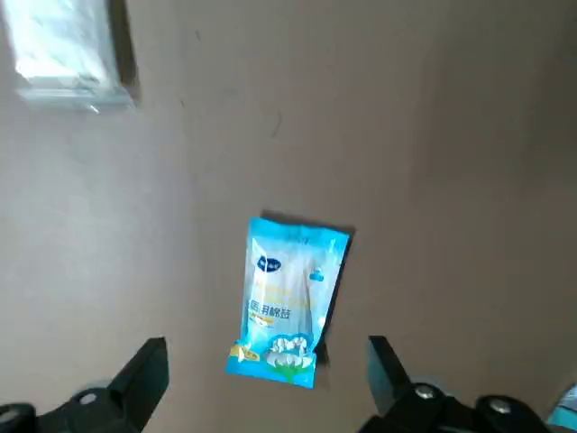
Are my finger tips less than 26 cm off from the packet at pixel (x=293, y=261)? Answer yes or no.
Yes
